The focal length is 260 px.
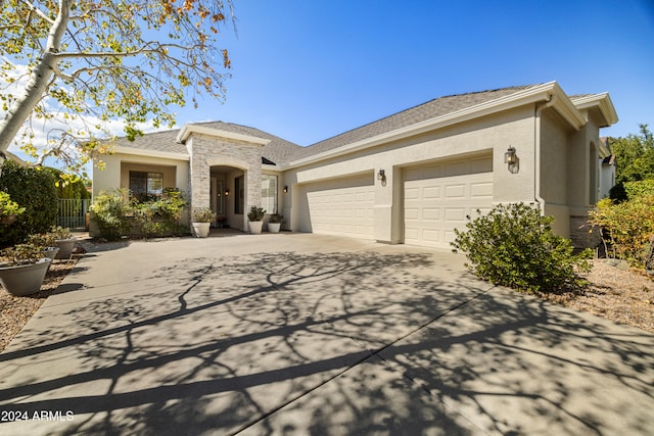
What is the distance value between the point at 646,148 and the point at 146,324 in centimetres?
3595

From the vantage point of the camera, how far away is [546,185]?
20.4 feet

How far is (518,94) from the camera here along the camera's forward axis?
5.94 m

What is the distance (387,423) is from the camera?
5.53ft

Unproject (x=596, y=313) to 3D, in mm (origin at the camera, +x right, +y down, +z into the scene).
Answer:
(3467, 1237, 3338)

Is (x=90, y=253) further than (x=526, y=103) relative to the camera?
Yes

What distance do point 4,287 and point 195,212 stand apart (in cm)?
773

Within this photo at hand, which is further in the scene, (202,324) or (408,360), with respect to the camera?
(202,324)

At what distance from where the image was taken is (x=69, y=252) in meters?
6.79

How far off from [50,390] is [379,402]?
8.23 feet

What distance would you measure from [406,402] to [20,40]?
892 centimetres

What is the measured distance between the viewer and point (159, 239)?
420 inches

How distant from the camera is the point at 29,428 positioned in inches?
65.5

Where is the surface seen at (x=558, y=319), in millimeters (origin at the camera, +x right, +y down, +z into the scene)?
(2851, 1246, 3193)

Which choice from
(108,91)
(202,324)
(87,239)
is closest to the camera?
(202,324)

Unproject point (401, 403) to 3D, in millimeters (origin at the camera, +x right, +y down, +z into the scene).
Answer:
(530, 1330, 1854)

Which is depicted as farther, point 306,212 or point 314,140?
point 314,140

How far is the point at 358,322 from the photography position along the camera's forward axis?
3.10m

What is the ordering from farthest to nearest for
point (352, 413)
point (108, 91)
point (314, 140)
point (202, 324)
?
point (314, 140) > point (108, 91) > point (202, 324) > point (352, 413)

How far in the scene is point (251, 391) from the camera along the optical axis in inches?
77.2

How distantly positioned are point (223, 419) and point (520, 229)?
4.92 m

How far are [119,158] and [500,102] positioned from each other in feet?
45.1

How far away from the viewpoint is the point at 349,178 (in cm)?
1112
